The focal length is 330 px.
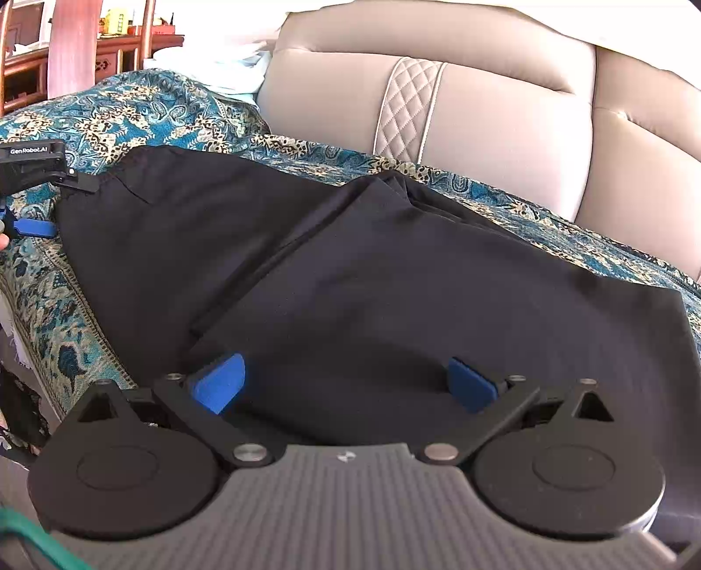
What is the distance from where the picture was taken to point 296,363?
15.8cm

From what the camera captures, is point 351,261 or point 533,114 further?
point 533,114

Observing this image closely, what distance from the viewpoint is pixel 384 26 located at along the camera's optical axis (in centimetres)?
48.3

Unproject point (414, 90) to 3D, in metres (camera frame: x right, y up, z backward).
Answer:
(0.109, 0.317, -0.468)

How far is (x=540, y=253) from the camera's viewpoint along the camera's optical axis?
233mm

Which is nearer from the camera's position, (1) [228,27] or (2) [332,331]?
(2) [332,331]

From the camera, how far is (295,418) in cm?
13.8

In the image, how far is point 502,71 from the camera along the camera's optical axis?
0.439m

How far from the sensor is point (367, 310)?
186 mm

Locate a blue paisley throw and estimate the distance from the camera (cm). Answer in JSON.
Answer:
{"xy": [145, 114], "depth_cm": 40.3}

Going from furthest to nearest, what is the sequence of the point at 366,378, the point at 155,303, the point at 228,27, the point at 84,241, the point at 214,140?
the point at 228,27
the point at 214,140
the point at 84,241
the point at 155,303
the point at 366,378

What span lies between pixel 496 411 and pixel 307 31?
754 millimetres

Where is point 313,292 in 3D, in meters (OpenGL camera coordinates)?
(-0.020, -0.006, -0.190)

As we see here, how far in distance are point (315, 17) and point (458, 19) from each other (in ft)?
0.987

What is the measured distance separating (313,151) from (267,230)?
35.9 cm

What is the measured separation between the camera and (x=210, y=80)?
1.742 feet

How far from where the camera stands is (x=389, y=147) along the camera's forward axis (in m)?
0.506

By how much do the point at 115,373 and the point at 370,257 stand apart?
0.172 metres
